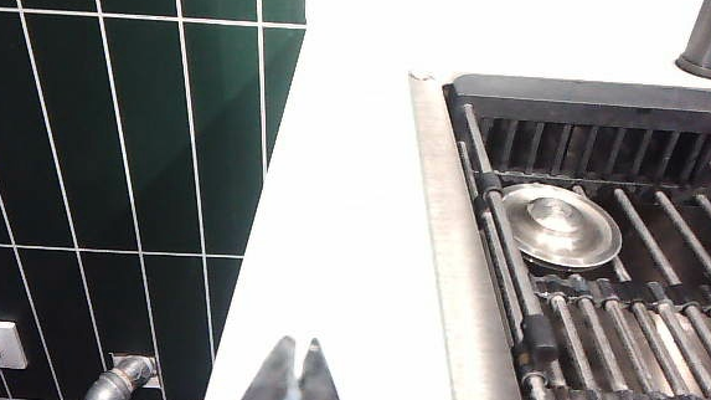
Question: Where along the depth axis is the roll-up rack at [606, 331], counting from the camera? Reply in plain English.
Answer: Its depth is about 323 millimeters.

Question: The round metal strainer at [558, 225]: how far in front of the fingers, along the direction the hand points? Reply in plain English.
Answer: About 230 millimeters along the axis.

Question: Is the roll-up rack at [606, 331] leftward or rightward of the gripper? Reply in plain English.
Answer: The answer is right.

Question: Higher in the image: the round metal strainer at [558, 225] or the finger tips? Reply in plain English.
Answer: The round metal strainer at [558, 225] is higher in the image.

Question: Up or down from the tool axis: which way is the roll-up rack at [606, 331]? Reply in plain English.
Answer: The gripper should go down.

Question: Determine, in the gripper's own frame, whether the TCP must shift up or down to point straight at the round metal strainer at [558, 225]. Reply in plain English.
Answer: Move the gripper down.

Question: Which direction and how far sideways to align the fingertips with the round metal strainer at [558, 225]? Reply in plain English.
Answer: 140 millimeters to the right or so.

